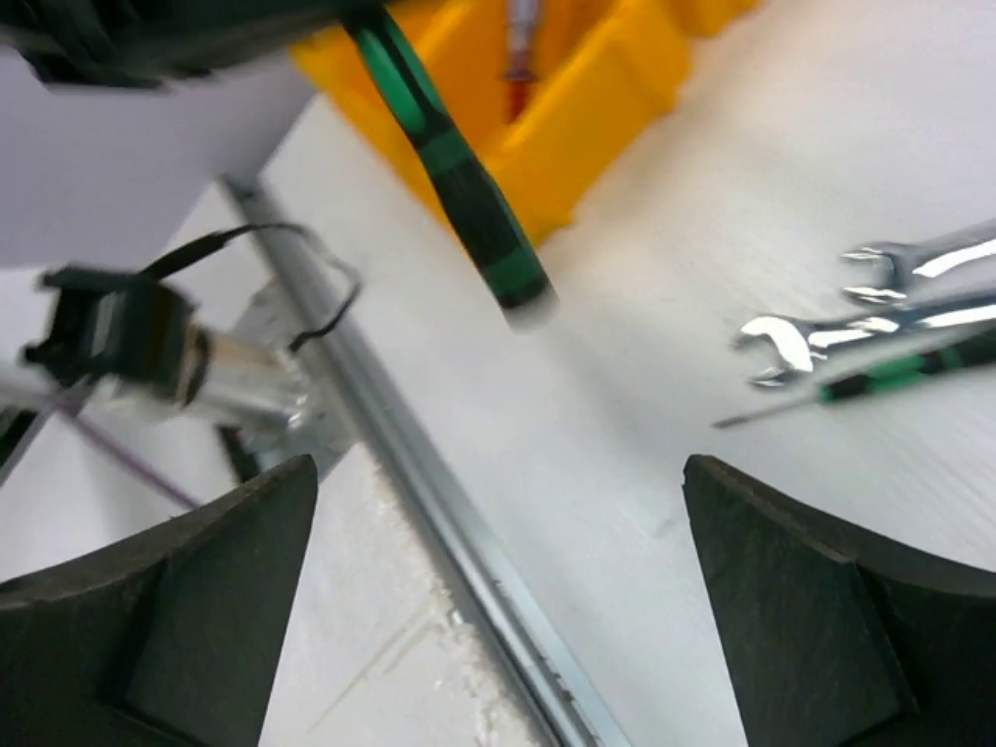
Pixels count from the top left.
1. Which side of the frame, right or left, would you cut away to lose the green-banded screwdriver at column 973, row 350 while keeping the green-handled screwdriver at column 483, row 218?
right
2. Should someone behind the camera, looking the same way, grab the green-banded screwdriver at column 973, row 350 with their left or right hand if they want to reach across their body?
left
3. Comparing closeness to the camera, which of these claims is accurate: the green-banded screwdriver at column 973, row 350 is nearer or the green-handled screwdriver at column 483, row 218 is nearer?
the green-handled screwdriver is nearer
